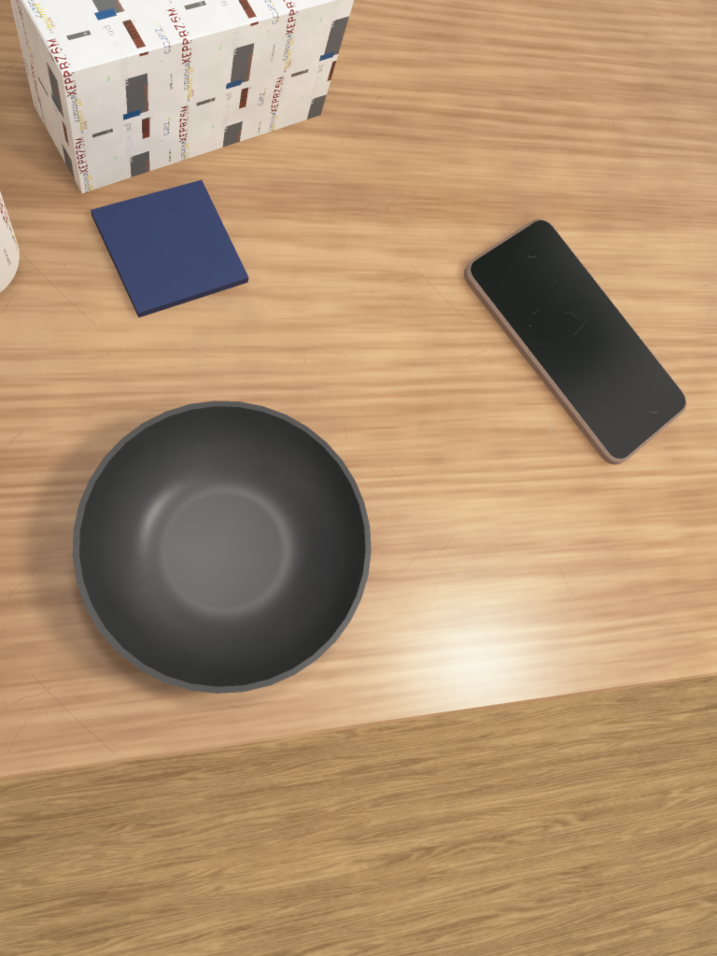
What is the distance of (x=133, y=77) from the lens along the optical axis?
14.60 inches

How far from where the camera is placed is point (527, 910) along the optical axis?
3.407 feet

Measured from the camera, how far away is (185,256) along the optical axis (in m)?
0.43

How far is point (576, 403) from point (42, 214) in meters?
0.33

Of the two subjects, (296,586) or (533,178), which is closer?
(296,586)

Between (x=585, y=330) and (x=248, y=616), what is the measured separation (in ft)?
0.91

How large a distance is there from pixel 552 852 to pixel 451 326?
2.904 ft

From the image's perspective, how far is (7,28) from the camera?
0.45 m

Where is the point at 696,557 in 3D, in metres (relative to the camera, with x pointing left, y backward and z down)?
(-0.213, -0.476, 0.050)

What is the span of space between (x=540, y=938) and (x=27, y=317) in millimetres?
1040

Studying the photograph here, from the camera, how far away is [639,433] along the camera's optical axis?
0.48 meters

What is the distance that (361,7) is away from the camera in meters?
0.52

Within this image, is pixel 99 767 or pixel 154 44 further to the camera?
pixel 99 767

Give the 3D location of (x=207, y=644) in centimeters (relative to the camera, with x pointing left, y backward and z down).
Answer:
(7.6, -38.1, 8.4)

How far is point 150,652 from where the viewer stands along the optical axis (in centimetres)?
36.2

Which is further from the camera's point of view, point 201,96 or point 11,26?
point 11,26

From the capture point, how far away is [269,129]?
47.0 cm
